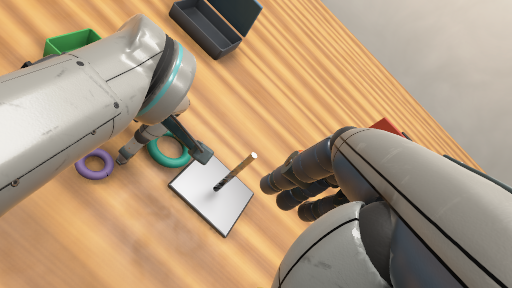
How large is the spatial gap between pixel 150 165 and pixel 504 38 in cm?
207.3

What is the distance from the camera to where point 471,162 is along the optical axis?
1545mm

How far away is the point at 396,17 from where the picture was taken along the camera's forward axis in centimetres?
185.9

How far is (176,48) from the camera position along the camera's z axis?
0.258 meters

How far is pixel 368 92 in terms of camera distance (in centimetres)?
120.3

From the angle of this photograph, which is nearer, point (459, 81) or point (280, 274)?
point (280, 274)

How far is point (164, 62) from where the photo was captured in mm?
245

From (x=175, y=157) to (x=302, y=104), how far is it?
44.7 centimetres

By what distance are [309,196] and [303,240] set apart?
108 mm

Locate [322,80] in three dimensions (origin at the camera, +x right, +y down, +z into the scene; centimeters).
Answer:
(21.8, -20.8, 100.4)

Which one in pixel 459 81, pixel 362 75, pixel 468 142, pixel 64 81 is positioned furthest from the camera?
pixel 468 142

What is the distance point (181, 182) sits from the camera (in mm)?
467

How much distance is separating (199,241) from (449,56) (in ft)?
6.555

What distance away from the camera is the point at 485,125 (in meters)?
1.961

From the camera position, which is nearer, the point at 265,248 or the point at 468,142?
the point at 265,248

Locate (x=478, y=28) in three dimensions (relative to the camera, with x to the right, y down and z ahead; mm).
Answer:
(1253, -651, 1728)

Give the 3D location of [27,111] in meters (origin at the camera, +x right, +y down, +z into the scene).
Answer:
(-0.112, -0.016, 0.150)

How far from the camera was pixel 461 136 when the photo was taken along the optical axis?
2052 mm

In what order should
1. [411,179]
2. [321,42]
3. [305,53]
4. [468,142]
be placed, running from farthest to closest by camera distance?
[468,142] → [321,42] → [305,53] → [411,179]

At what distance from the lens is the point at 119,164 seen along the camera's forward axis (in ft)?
1.402

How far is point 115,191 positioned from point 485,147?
2.349m

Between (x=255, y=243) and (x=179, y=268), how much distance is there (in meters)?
0.137

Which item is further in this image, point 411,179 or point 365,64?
point 365,64
